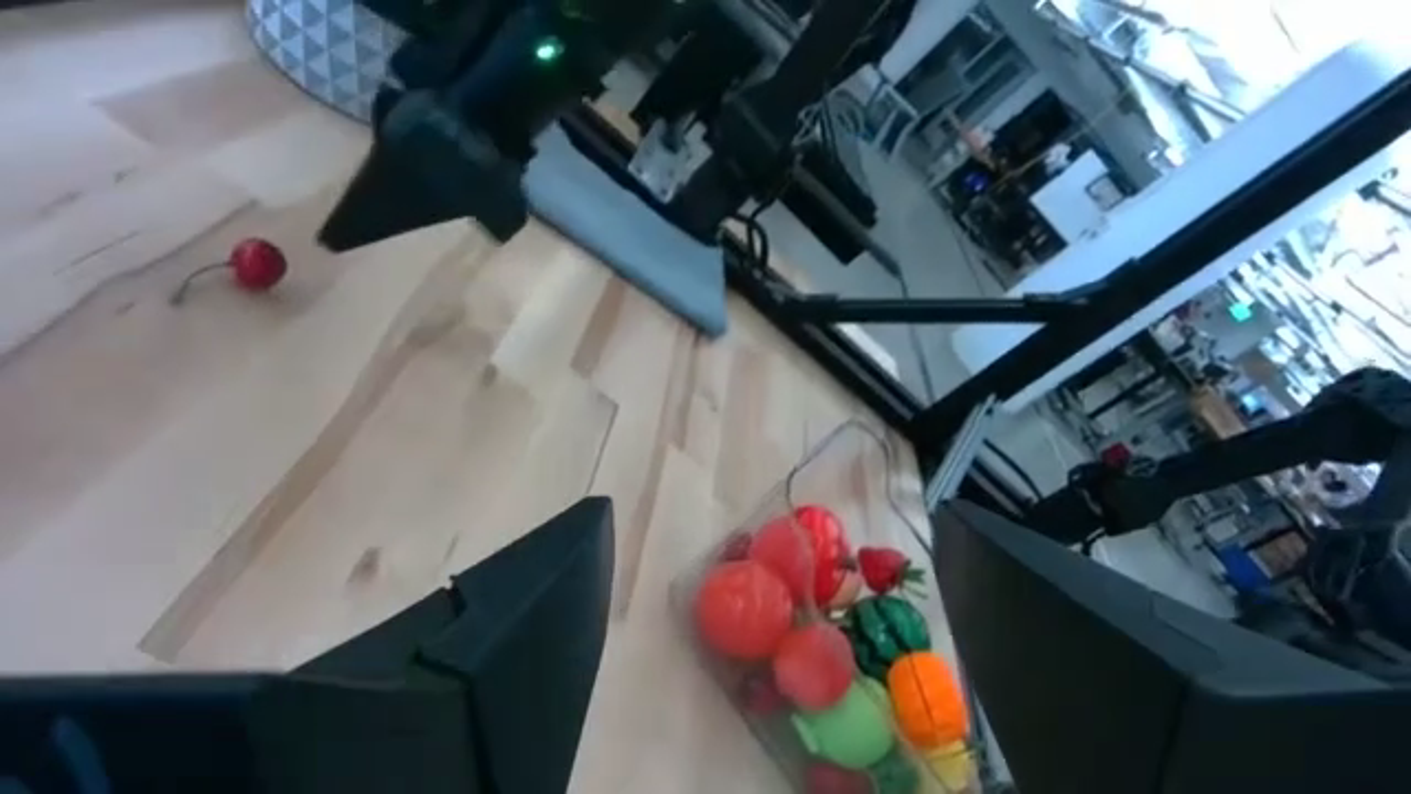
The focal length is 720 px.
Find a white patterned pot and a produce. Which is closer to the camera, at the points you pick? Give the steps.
White patterned pot: pixel (325, 40), depth ≈ 43.0 cm
Produce: pixel (741, 609), depth ≈ 38.8 cm
Comparison: 38.8 < 43.0
Closer: produce
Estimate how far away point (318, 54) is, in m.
0.435
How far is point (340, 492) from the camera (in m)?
0.310
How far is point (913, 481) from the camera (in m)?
0.767
